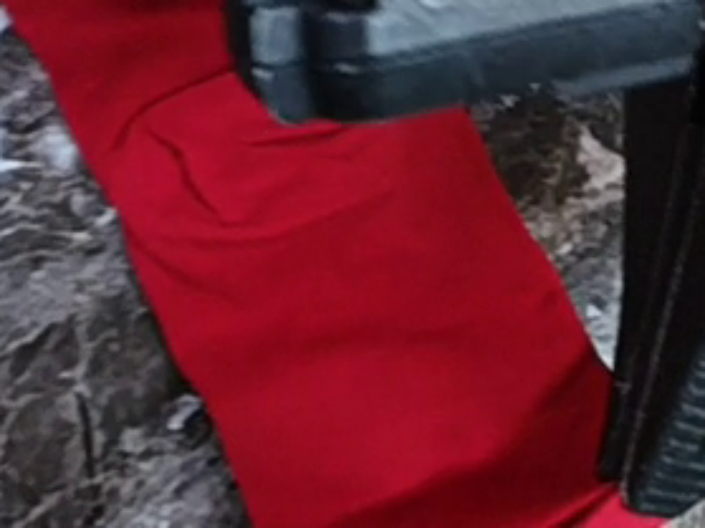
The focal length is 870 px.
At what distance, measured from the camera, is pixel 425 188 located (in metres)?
0.181

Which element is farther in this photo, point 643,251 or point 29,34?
point 29,34

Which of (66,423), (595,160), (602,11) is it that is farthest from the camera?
(595,160)

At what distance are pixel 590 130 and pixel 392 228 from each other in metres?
0.062

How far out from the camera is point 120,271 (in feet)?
0.562

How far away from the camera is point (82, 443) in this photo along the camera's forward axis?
0.165 m

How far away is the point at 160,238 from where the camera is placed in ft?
0.554

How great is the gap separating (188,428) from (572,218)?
100 mm

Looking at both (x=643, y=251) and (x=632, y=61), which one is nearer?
(x=632, y=61)

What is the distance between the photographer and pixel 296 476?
0.163m

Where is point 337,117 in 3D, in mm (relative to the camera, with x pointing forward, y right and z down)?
(86, -2, -15)

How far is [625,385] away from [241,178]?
8.4 centimetres

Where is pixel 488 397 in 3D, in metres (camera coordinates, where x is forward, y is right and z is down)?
(0.171, 0.027, 0.027)

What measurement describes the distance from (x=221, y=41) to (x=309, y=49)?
10.0cm

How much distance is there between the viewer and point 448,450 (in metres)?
0.167

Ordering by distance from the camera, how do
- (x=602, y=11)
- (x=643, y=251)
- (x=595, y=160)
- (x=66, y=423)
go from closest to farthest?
1. (x=602, y=11)
2. (x=643, y=251)
3. (x=66, y=423)
4. (x=595, y=160)

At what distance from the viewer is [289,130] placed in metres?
0.174

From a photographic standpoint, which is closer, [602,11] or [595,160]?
[602,11]

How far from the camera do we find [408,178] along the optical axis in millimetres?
180

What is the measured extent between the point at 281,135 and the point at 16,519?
3.68 inches

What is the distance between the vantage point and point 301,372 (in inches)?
6.64

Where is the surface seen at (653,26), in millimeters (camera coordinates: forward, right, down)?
(88, 32, -26)

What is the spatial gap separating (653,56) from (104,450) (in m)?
0.127
